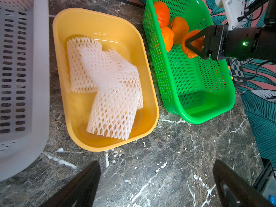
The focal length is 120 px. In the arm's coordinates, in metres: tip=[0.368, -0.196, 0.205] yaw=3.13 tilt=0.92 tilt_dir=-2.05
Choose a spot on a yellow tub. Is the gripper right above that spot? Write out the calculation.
Yellow tub: at (107, 23)
Spot straight below the gripper: (110, 151)
Error right in the image ≈ -0.047 m
Error up in the image ≈ 0.247 m
Image right, in the arm's axes = (cos(yaw), sin(yaw)) = (cos(3.13), sin(3.13)) = (-1.000, 0.012)
Image up, in the arm's axes = (-sin(yaw), cos(yaw)) = (-0.012, -1.000)
Move = error right · image right + error up · image up = -0.047 · (-1.000, 0.012) + 0.247 · (-0.012, -1.000) = (0.044, -0.248) m
Target = tip + move = (0.368, -0.196) + (0.044, -0.248) = (0.412, -0.444) m
Length of the move = √(0.044² + (-0.248)²) = 0.252 m
Lined up (within 0.02 m)? 0.252 ≥ 0.02, so no
